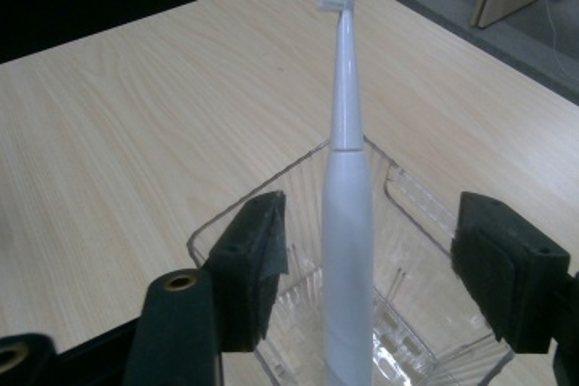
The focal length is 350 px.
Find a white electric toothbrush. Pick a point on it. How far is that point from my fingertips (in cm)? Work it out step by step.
Where the fingertips would meet: pixel (366, 219), depth ≈ 11.2 cm
White electric toothbrush: pixel (348, 195), depth ≈ 14.4 cm
Ahead = object depth − fingertip depth = 14.4 − 11.2 = 3.2 cm
Right of the fingertips ≈ -0.5 cm
Down from the fingertips ≈ -0.8 cm
Distance = √(ahead² + right² + down²) = √(3.2² + (-0.5)² + (-0.8)²) = 3.3 cm
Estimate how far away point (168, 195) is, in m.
0.278
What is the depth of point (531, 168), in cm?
30.8
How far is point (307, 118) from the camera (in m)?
0.334
